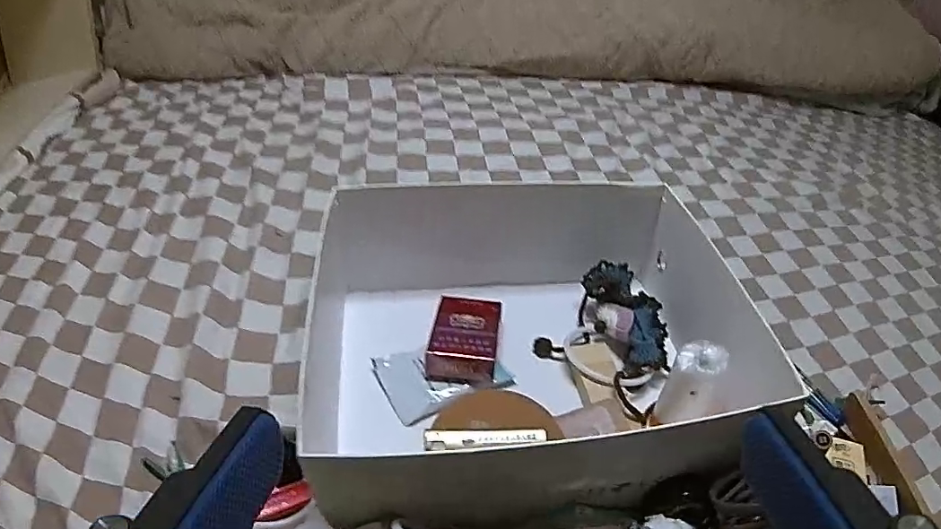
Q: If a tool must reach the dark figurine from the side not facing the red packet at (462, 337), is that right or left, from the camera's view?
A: right
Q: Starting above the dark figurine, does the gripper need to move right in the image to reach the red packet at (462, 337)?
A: no
